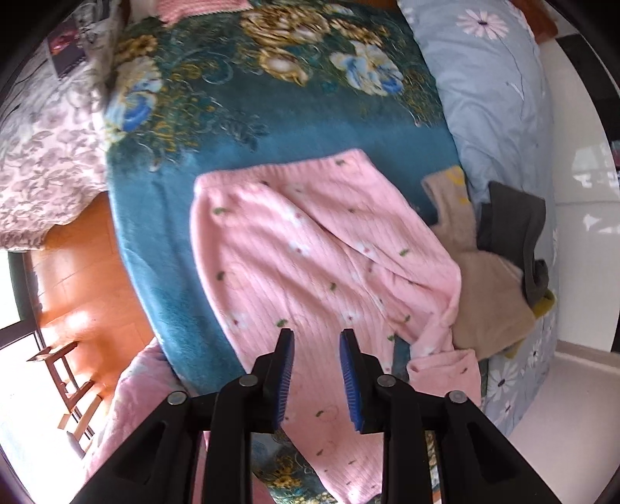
Question: What's the camera depth reading for the spot at pixel (177, 138)?
Answer: 30.6cm

Question: Which one is more distant from the lens: the spot at pixel (312, 429) or the spot at pixel (243, 396)?
Answer: The spot at pixel (312, 429)

Question: Where along the depth axis is the spot at pixel (430, 159), counting from the camera?
Answer: 47.0cm

Question: What is the depth value of the spot at pixel (280, 442)?
Answer: 36.5cm

Question: Between the spot at pixel (155, 218) and the spot at pixel (377, 149), which is further from where the shot was taken?
Answer: The spot at pixel (377, 149)

Question: how far between the spot at pixel (430, 159) and the spot at pixel (377, 149)
Answer: 15.5cm

